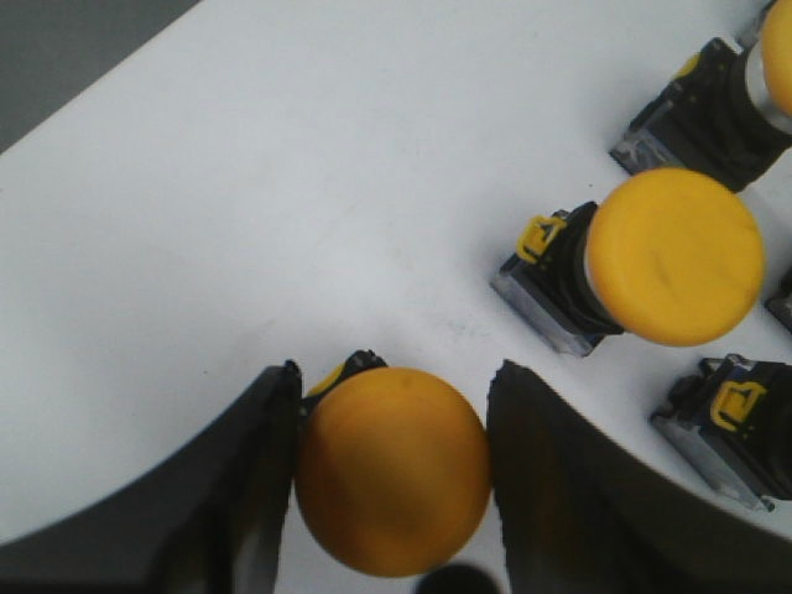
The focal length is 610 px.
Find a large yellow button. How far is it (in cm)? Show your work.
Position in the image: (675, 254)
Edges: (675, 168), (675, 344)
Size in the image = 344 − 168 = 176 px
Real size ≈ 3.8 cm
Depth = focal length × real size / size in the image = 610 × 3.8 / 176 = 13.2 cm
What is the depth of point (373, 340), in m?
0.192
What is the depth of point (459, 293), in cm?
19.7
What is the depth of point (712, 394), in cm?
17.7
